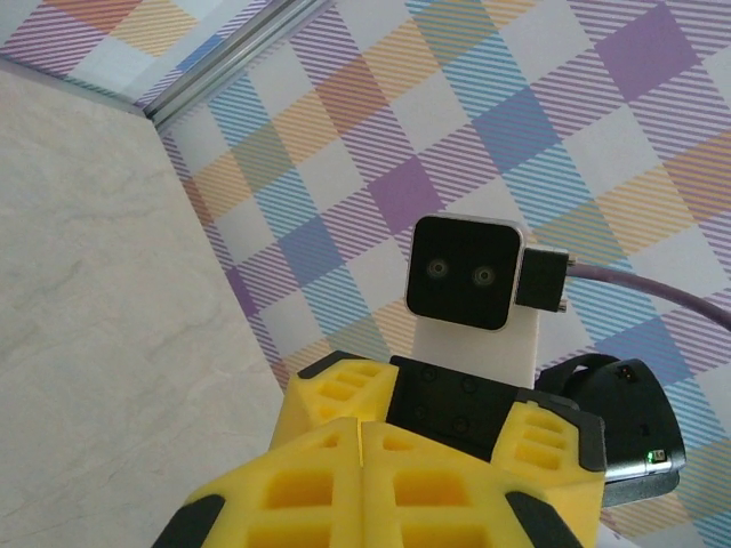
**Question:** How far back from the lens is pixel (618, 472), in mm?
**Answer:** I'd estimate 211 mm.

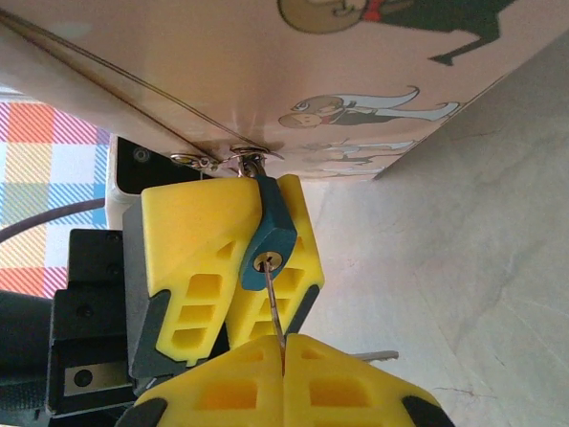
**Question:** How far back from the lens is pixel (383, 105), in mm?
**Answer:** I'd estimate 82 mm.

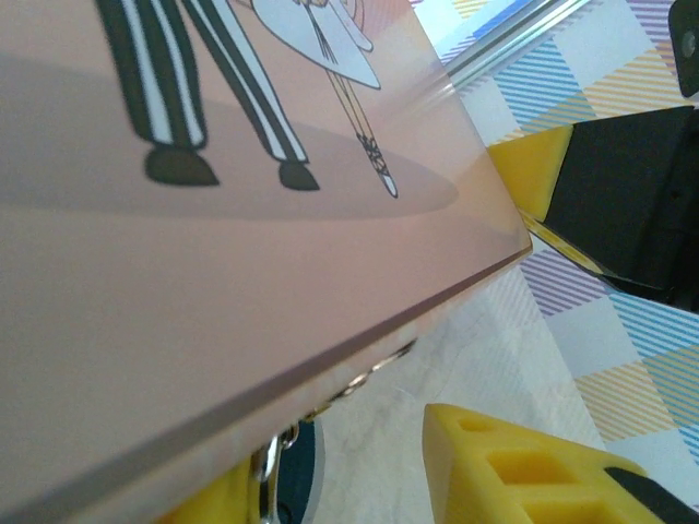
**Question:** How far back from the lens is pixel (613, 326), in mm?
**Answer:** I'd estimate 560 mm.

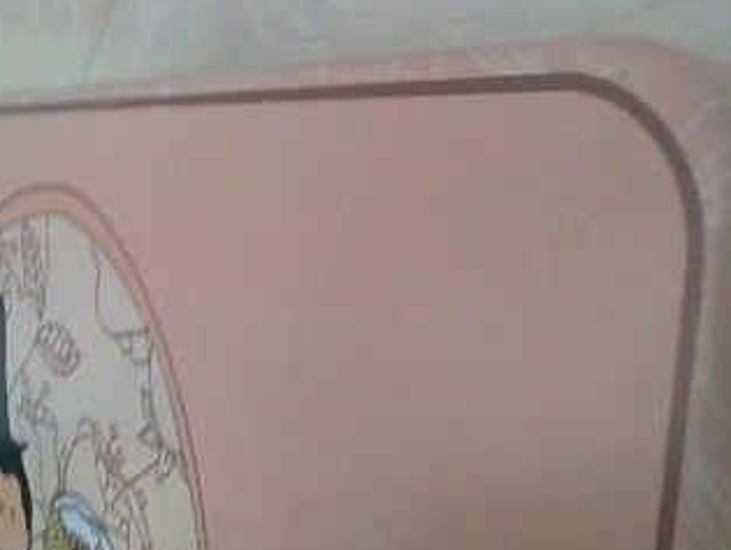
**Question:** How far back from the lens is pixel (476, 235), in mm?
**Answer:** I'd estimate 82 mm.

